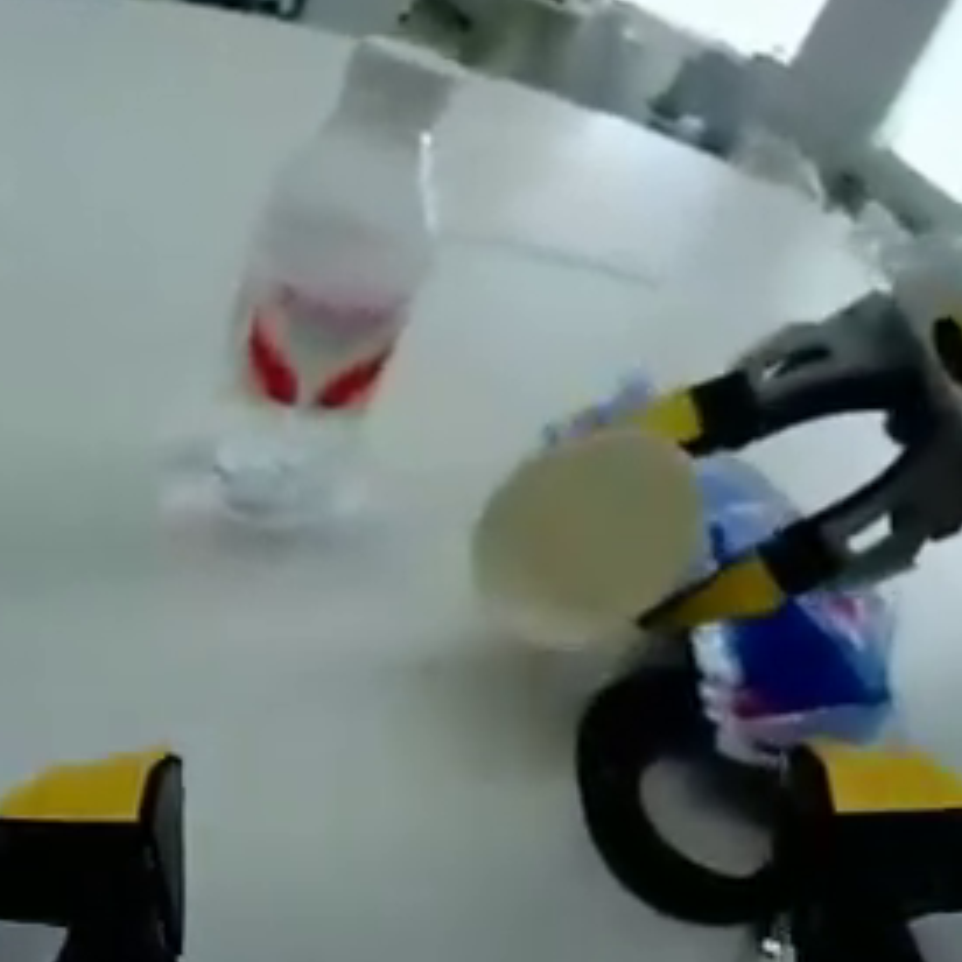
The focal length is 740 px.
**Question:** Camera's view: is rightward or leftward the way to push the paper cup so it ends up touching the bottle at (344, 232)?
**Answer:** leftward

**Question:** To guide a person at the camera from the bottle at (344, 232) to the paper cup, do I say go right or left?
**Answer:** right

